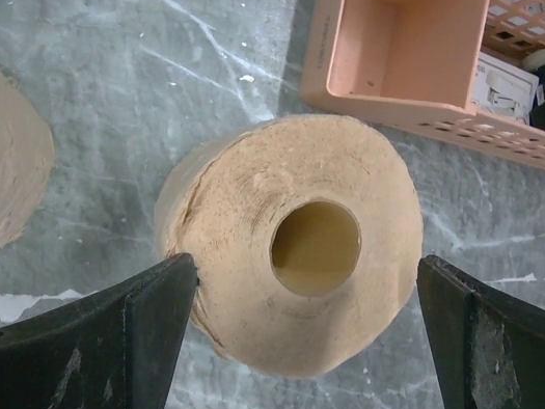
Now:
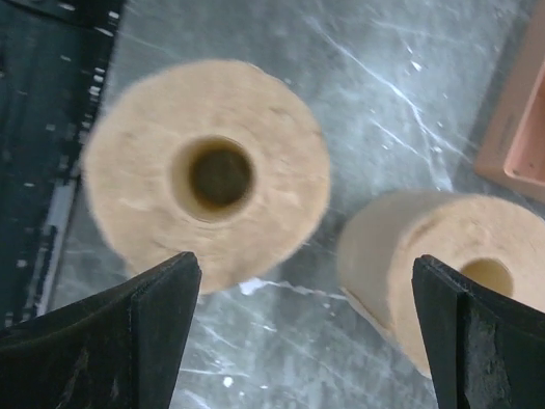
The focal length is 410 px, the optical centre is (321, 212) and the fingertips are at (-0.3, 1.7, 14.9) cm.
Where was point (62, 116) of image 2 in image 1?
out of view
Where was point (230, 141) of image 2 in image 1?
out of view
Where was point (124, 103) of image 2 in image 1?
out of view
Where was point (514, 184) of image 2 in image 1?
[349, 106]
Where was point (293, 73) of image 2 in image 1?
out of view
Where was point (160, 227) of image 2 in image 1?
out of view
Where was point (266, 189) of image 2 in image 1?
out of view
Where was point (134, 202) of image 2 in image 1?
out of view
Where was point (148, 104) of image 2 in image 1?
out of view
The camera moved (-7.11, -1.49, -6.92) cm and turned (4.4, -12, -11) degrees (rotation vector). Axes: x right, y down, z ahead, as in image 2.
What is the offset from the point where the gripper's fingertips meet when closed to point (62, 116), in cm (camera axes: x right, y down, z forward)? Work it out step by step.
Match in image 1: out of view, so can't triangulate
Depth by eye ~ 27.0 cm
Right of the camera ~ -17.3 cm
Down from the camera ~ -6.4 cm
From the fingertips = (right, down, depth) - fingertips = (-17.3, -6.4, 27.0) - (-0.3, 1.7, 14.9) = (-17.0, -8.1, 12.1) cm
Is that point where the fingertips would close? no
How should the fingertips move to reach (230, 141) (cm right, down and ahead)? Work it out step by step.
Match in image 1: out of view, so can't triangulate
Depth by eye ~ 19.4 cm
Right of the camera = (x - centre x) * depth / focal length = (230 - 321) * 19.4 / 410 = -4.3 cm
Down from the camera = (y - centre y) * depth / focal length = (141 - 212) * 19.4 / 410 = -3.4 cm
From the fingertips = (right, down, depth) - fingertips = (-4.3, -3.4, 19.4) - (-0.3, 1.7, 14.9) = (-4.0, -5.1, 4.5) cm
Is that point where the fingertips would close? no
